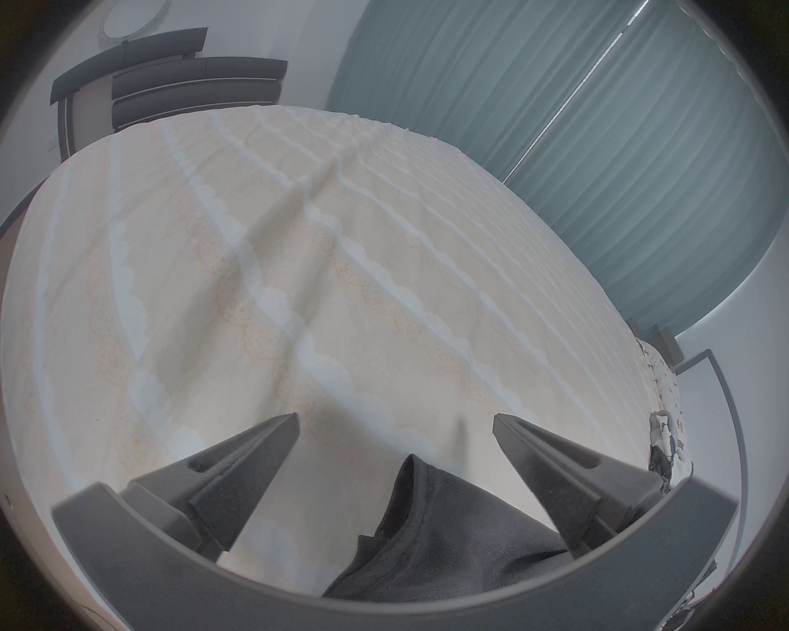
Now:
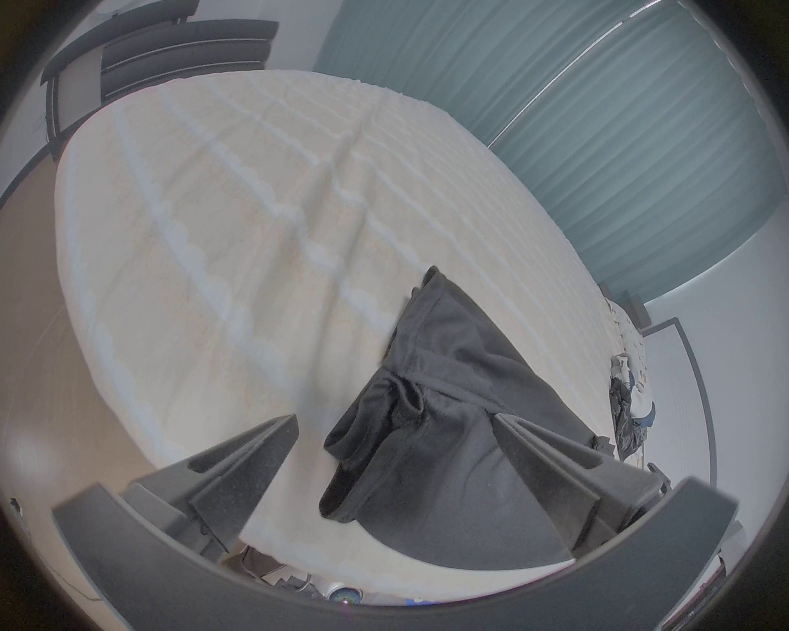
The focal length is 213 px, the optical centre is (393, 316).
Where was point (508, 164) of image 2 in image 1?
[524, 200]
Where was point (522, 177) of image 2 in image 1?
[539, 213]
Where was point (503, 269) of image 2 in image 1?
[539, 373]
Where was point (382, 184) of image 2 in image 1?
[344, 264]
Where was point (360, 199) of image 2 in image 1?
[289, 310]
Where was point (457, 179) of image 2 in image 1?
[473, 231]
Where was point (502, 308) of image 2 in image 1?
hidden
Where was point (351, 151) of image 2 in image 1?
[304, 209]
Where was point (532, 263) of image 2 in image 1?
[572, 339]
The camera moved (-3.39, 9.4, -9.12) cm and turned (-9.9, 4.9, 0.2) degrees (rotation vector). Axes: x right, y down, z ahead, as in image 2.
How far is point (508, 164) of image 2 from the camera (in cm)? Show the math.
In image 1: (524, 200)
Lens distortion: too large to triangulate
Estimated depth ≈ 111.5 cm
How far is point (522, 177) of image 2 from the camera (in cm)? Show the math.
In image 1: (539, 213)
Lens distortion: too large to triangulate
Estimated depth ≈ 112.8 cm
